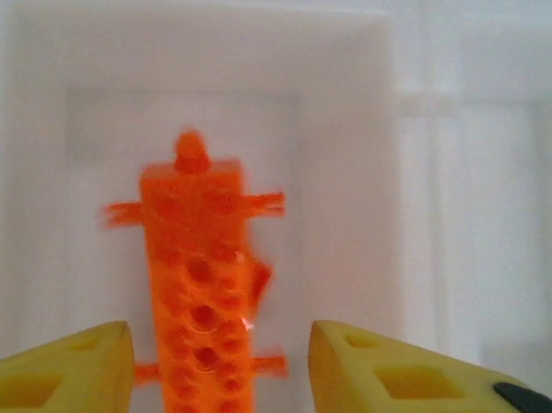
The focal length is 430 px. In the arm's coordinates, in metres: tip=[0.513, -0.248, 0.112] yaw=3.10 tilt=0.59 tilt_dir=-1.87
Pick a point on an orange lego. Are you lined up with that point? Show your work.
Orange lego: pixel (202, 325)
Spot straight below the gripper: (204, 319)
Error right in the picture ≈ -0.001 m
Error up in the picture ≈ -0.002 m
Picture right, in the arm's axes = (cos(yaw), sin(yaw)) = (cos(3.10), sin(3.10)) = (-0.999, 0.042)
Picture up, in the arm's axes = (-sin(yaw), cos(yaw)) = (-0.042, -0.999)
Move = error right × picture right + error up × picture up = -0.001 × (-0.999, 0.042) + (-0.002) × (-0.042, -0.999) = (0.001, 0.002) m
Goal = tip + move = (0.513, -0.248) + (0.001, 0.002) = (0.514, -0.246) m
Distance to move = √(0.001² + 0.002²) = 0.002 m
Lined up (within 0.02 m)? 0.002 < 0.02, so yes
